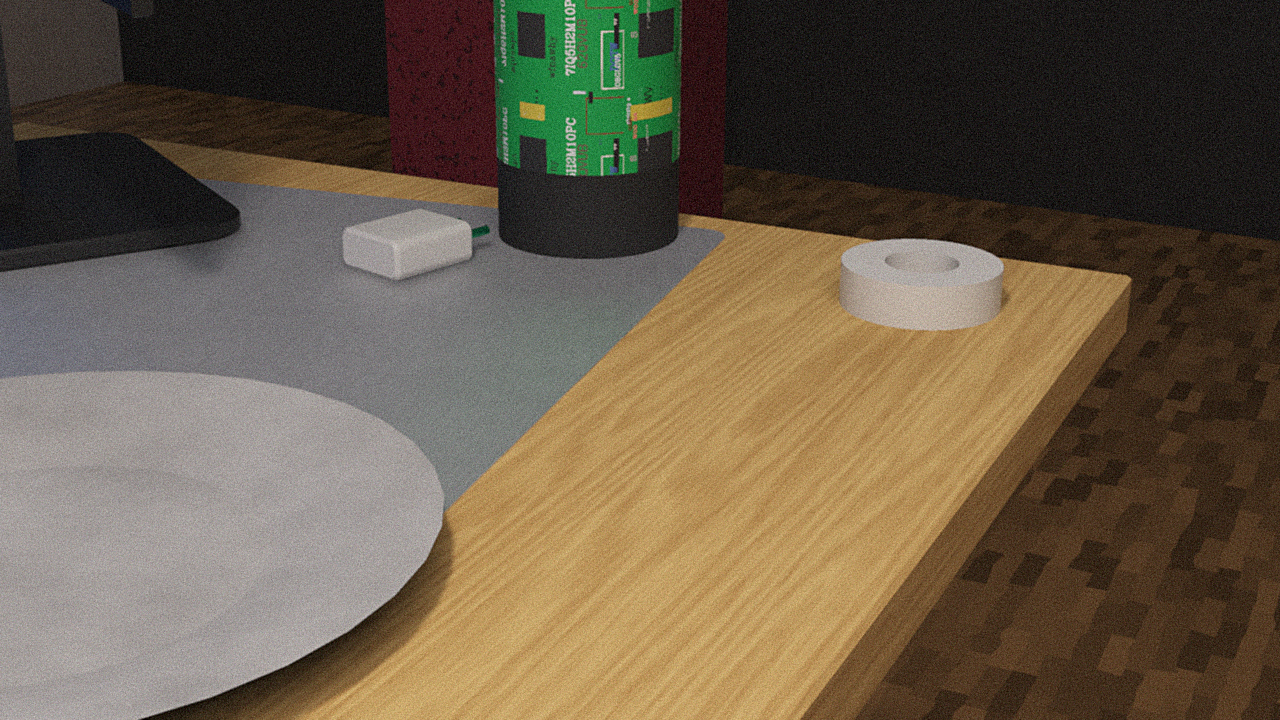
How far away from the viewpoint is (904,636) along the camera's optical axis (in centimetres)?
52.7

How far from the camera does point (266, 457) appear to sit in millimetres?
567

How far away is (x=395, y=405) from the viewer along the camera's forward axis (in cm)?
63.6

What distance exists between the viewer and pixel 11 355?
683mm

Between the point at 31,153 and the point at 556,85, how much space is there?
1.121ft

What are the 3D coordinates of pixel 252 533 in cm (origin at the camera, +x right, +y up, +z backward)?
(-11.8, -5.3, -52.7)

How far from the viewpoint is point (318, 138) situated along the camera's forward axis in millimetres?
3942

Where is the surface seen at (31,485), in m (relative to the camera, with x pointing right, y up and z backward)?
(-0.196, -0.040, -0.559)

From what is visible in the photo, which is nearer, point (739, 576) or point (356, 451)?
point (739, 576)

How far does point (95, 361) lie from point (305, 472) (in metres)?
0.166

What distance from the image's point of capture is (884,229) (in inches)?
129.02

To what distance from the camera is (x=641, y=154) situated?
2.623 feet

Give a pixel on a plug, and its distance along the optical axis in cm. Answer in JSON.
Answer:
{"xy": [409, 243], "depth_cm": 77.2}

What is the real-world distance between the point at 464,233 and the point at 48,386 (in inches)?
9.32

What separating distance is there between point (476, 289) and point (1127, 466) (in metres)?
1.651

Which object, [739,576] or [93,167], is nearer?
[739,576]

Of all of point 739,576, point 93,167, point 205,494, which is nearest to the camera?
point 739,576

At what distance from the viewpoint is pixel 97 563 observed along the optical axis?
508 mm
